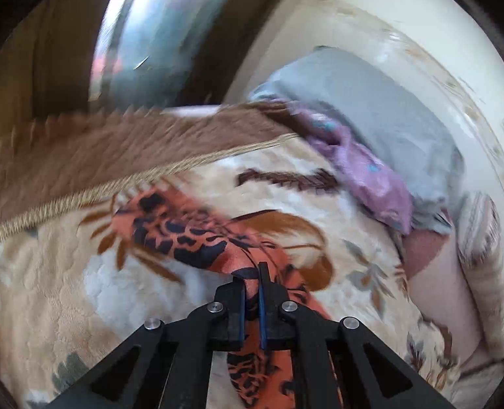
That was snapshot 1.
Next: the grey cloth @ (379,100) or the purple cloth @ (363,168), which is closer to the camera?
purple cloth
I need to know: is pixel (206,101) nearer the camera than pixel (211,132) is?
No
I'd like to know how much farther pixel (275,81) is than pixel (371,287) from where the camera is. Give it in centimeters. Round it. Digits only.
19
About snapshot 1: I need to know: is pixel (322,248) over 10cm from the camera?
Yes
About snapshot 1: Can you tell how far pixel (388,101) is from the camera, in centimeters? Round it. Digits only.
39
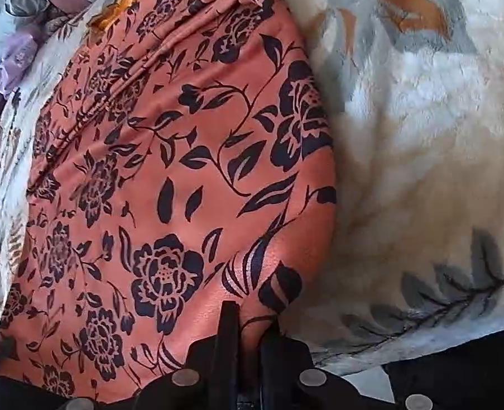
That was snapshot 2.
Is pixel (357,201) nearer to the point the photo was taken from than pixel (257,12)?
Yes
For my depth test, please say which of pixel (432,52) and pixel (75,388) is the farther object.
pixel (75,388)
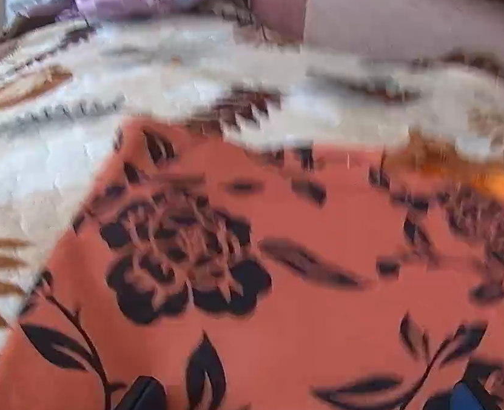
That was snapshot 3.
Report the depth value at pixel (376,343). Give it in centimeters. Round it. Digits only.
13
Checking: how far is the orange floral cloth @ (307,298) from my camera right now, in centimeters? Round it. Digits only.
15
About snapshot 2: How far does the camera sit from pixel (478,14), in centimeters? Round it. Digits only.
13
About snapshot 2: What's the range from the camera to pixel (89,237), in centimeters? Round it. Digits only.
31
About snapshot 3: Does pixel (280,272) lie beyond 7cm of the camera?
Yes
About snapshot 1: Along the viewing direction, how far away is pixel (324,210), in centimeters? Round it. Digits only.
30
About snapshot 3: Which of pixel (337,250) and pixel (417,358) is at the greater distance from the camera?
pixel (337,250)
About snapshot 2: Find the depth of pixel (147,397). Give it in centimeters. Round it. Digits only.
7
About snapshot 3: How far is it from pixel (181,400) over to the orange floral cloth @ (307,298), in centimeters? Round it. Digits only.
7
